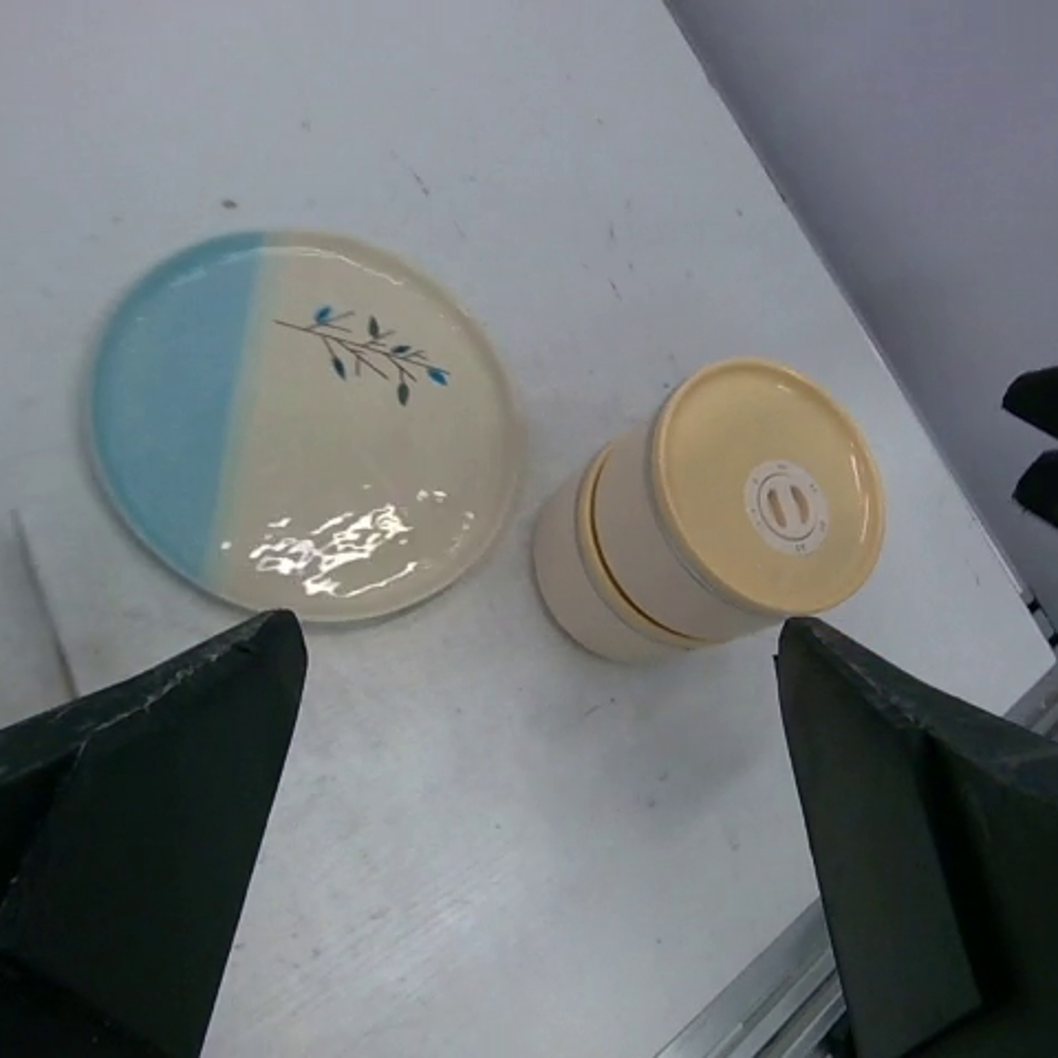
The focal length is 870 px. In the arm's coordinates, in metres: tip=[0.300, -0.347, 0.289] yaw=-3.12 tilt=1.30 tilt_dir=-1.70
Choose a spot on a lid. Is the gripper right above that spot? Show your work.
Lid: pixel (768, 486)
Spot straight below the gripper: (277, 782)
Error right in the image ≈ 0.165 m
Error up in the image ≈ 0.116 m
Image right, in the arm's axes = (cos(yaw), sin(yaw)) = (cos(-3.12), sin(-3.12)) = (-1.000, -0.022)
Image up, in the arm's axes = (-sin(yaw), cos(yaw)) = (0.022, -1.000)
Move = error right × image right + error up × image up = 0.165 × (-1.000, -0.022) + 0.116 × (0.022, -1.000) = (-0.162, -0.120) m
New position = tip + move = (0.300, -0.347) + (-0.162, -0.120) = (0.138, -0.467) m
Length of the move = √((-0.162)² + (-0.120)²) = 0.202 m
Lined up (within 0.02 m)? 0.202 ≥ 0.02, so no
